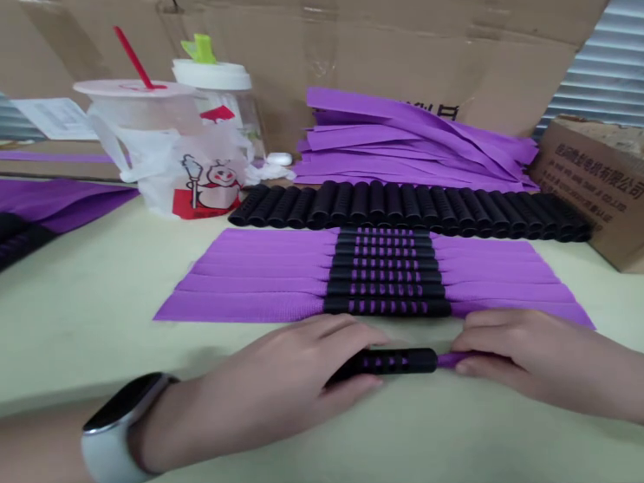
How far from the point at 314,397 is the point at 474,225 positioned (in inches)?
11.75

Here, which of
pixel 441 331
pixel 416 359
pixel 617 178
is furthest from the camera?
pixel 617 178

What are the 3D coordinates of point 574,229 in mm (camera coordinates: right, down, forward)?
(342, -23, 306)

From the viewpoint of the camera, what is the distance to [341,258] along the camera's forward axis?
11.75 inches

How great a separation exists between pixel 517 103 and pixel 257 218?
1.627 feet

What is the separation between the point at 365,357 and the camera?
0.632 ft

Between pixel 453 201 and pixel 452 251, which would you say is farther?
pixel 453 201

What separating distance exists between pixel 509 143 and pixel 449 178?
0.13 m

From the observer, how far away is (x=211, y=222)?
398 millimetres

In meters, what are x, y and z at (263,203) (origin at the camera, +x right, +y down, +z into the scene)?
(-0.075, -0.069, 0.411)

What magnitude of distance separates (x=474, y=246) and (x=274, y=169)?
1.141ft

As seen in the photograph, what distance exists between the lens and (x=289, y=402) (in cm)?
15.4

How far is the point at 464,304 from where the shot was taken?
0.23m

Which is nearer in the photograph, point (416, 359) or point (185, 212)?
point (416, 359)

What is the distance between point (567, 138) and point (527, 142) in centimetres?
7.8

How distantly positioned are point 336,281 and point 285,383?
13.2cm

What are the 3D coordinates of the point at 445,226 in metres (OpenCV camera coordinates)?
(0.161, -0.028, 0.335)

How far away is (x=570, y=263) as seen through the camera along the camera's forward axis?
0.29m

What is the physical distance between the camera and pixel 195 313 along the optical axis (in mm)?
264

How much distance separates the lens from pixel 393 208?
0.35 m

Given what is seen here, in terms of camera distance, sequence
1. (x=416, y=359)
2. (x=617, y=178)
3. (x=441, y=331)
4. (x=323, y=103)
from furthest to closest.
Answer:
(x=323, y=103) → (x=617, y=178) → (x=441, y=331) → (x=416, y=359)

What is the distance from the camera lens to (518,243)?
31.7 centimetres
